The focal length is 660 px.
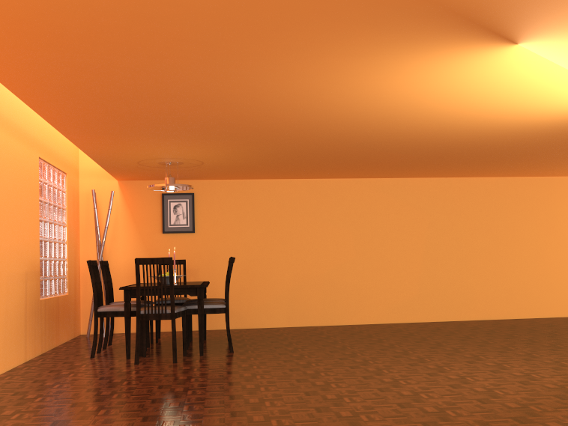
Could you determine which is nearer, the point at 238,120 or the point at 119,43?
the point at 119,43

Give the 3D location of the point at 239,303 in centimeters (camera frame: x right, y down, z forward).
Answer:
(-51, 104, 758)

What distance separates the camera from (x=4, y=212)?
16.0 ft

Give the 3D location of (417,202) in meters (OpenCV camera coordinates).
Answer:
(1.59, -0.12, 7.87)

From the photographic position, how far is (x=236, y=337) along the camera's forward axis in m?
6.69

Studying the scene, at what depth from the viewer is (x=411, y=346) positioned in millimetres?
5603

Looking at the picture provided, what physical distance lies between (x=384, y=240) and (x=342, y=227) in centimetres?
52

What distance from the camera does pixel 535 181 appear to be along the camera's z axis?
26.4ft

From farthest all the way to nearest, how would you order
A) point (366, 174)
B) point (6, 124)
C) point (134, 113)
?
point (366, 174), point (6, 124), point (134, 113)

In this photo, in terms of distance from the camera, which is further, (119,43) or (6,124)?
(6,124)

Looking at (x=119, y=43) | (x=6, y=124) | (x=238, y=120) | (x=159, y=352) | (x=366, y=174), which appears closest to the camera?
(x=119, y=43)

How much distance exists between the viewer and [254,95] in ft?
12.8

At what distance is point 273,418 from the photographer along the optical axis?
10.2 ft

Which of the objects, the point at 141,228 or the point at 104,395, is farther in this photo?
the point at 141,228

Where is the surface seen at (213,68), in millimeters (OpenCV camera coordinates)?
(-350, -723, 3362)

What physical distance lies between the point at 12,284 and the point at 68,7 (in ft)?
9.97

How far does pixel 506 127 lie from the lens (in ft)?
16.4

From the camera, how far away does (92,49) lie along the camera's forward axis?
303 centimetres

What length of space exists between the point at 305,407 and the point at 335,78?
5.68 feet

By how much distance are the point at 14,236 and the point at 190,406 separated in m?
2.43

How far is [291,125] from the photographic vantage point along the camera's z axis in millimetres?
4760

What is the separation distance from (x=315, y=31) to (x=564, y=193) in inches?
243

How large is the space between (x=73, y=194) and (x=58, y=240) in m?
0.83
